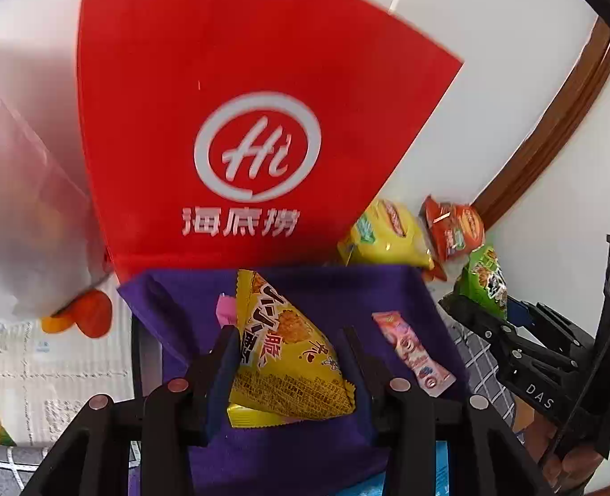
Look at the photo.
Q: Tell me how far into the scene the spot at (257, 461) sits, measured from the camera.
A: Roughly 170 mm.
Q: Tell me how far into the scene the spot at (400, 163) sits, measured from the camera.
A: Roughly 394 mm.
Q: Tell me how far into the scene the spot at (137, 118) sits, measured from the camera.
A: Roughly 118 mm.
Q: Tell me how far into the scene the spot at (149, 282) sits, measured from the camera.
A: Roughly 202 mm.
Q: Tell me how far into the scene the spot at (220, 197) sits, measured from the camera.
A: Roughly 189 mm.
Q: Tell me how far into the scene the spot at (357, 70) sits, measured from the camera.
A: Roughly 137 mm.
